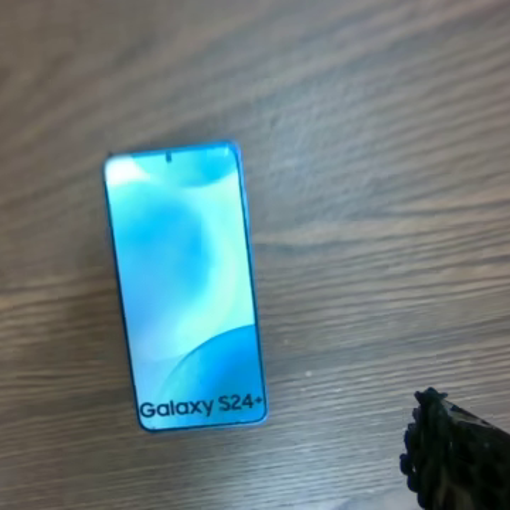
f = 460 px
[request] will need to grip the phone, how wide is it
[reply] roughly 72 mm
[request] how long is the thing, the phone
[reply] roughly 156 mm
